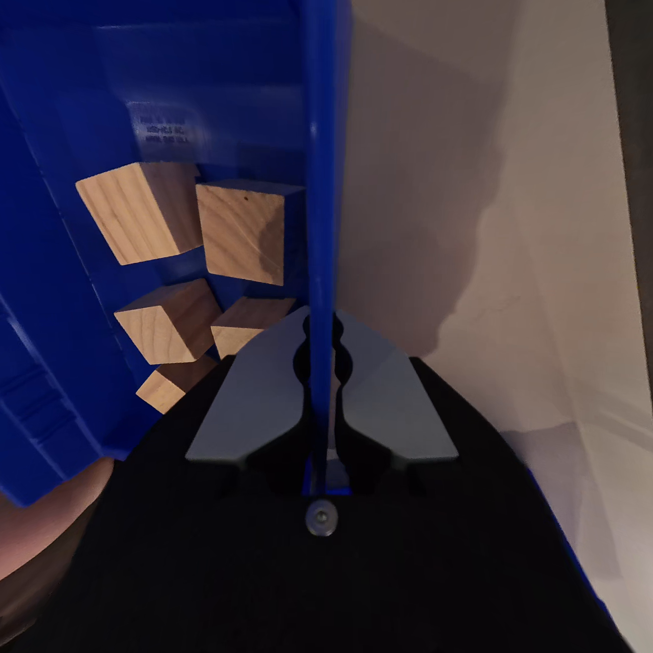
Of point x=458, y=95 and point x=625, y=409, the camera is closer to point x=458, y=95.
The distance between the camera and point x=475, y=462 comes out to 6.3 cm.
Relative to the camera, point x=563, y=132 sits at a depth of 11.1 cm.
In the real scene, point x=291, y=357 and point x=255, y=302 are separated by 7.6 cm, point to point.
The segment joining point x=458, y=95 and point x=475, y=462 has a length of 13.7 cm.
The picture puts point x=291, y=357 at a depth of 9.6 cm.
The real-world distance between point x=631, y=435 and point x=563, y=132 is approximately 19.0 cm.
